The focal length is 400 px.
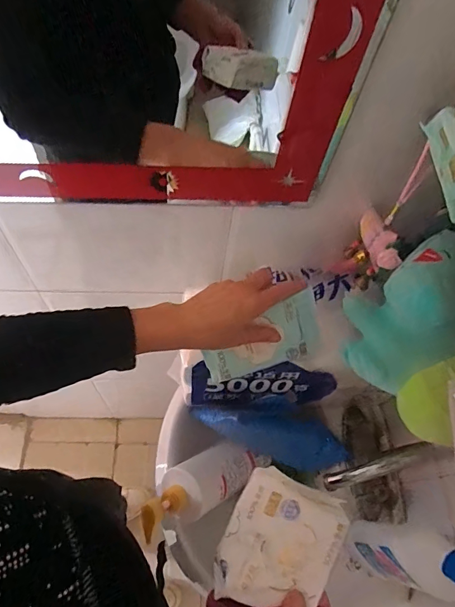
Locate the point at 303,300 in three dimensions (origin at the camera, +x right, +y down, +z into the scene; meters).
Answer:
(0.094, -0.003, 0.513)

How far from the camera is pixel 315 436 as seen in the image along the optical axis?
0.65m

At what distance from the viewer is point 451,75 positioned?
0.40 m

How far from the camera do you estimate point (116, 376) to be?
1374 millimetres

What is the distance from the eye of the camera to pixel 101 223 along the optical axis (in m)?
0.51

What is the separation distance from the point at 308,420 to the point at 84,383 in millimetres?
937

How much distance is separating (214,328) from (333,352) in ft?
0.62

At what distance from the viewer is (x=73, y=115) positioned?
0.91m

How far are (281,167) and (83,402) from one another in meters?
1.17

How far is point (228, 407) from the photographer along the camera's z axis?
2.183ft

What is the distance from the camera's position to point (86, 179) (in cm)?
43.9

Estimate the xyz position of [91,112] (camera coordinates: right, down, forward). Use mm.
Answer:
(-305, -426, 907)

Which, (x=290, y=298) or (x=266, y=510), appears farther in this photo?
(x=290, y=298)

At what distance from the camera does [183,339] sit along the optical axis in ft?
1.43

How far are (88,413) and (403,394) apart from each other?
1.15m

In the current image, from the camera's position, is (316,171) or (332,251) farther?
(332,251)

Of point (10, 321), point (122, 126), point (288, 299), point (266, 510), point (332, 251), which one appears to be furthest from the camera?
point (122, 126)

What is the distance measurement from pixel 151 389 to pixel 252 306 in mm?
1013

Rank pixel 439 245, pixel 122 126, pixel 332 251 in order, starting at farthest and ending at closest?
1. pixel 122 126
2. pixel 332 251
3. pixel 439 245

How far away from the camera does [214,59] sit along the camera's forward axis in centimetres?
68.9

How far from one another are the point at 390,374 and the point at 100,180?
382 millimetres

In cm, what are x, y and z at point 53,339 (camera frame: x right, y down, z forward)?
(-17.8, 3.7, 40.0)

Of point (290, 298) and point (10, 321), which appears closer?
point (10, 321)
